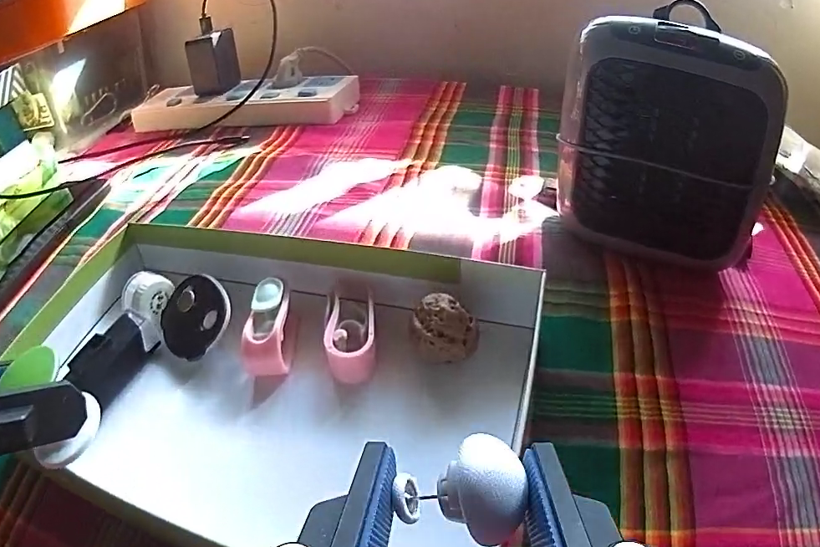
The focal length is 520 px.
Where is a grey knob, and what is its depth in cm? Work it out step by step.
Position in the image: (484, 495)
Edges: (453, 461), (523, 520)
Apparent size = √((523 − 453)² + (520 − 461)²) = 92 px
Actual size ≈ 2.0 cm
Distance from the camera = focal length × actual size ÷ apparent size = 520 × 2.0 ÷ 92 = 11.3 cm
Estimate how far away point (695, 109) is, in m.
0.21
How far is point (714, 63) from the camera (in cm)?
19.8
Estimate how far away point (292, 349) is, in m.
0.23
